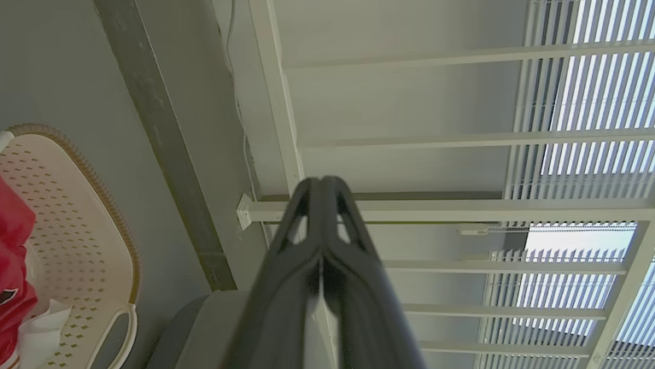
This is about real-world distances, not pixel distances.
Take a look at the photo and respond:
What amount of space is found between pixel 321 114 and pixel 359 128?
0.118m

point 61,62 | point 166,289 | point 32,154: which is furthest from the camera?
point 166,289

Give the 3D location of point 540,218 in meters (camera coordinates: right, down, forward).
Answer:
(0.520, 0.081, 1.039)

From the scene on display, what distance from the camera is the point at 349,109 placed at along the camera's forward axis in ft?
3.905

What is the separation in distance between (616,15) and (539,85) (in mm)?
190

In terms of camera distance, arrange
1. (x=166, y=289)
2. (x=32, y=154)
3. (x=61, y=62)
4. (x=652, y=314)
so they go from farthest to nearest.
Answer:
1. (x=652, y=314)
2. (x=166, y=289)
3. (x=61, y=62)
4. (x=32, y=154)

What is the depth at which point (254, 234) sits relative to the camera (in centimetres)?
126.0

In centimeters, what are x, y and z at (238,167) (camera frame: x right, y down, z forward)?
(-24.5, -4.8, 113.2)

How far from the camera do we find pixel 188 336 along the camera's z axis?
2.521 feet

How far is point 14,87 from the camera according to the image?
20.26 inches

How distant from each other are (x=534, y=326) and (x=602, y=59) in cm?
83.9

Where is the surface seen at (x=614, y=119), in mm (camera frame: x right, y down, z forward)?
(632, -145, 928)

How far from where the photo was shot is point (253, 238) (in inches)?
48.89

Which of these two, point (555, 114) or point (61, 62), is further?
point (555, 114)

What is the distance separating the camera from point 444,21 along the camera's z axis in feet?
3.301

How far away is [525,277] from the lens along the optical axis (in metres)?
1.205

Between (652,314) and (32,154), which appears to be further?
(652,314)

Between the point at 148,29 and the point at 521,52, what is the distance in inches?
27.13

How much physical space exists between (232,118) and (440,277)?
0.780 m

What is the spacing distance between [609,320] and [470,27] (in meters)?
0.867

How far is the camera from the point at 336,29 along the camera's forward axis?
105.1cm

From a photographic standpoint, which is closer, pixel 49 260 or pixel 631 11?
pixel 49 260

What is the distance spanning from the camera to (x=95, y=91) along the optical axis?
0.669 m
